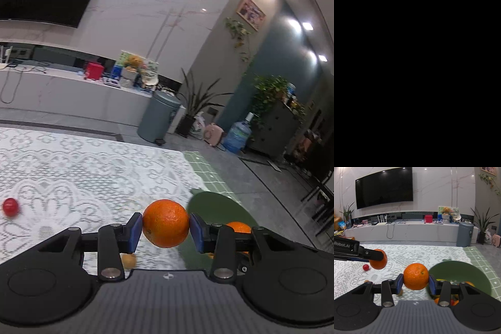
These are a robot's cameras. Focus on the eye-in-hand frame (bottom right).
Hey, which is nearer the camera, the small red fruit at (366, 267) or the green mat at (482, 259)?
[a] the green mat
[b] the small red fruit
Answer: b
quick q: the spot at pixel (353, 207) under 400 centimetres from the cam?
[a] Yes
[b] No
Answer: a
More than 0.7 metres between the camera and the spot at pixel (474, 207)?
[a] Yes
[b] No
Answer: a
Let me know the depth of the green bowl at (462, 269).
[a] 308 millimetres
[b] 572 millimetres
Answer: a
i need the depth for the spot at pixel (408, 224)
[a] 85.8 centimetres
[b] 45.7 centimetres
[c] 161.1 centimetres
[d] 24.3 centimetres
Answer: c
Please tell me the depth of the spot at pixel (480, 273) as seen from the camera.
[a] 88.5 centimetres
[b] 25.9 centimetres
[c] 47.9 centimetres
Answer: b
